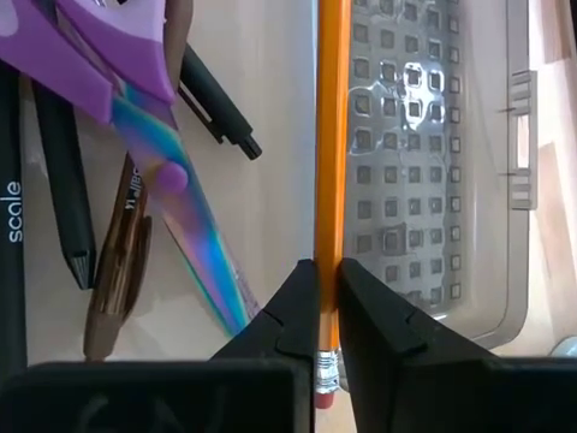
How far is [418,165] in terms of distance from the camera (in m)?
0.209

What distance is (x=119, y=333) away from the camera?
0.144 meters

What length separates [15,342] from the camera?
12.1cm

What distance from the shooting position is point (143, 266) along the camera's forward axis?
135 millimetres

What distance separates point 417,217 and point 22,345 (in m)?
0.180

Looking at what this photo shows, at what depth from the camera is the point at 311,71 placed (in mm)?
179

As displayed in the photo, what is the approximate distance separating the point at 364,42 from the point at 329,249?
13.2 centimetres

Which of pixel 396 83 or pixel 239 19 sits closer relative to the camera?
pixel 239 19

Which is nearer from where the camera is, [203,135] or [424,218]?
[203,135]

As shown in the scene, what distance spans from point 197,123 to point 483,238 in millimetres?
171

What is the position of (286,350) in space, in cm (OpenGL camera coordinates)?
(0.0, -2.1, -6.0)

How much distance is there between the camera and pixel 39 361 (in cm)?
13.1

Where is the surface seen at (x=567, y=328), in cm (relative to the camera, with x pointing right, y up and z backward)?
(22.6, -9.1, -30.8)

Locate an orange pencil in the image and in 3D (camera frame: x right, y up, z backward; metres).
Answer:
(333, 120), at (0.011, 0.023, -0.094)

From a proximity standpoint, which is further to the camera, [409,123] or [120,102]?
[409,123]

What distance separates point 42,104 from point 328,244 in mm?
98

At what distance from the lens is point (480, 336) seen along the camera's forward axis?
8.13 inches

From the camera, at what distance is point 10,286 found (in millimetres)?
120
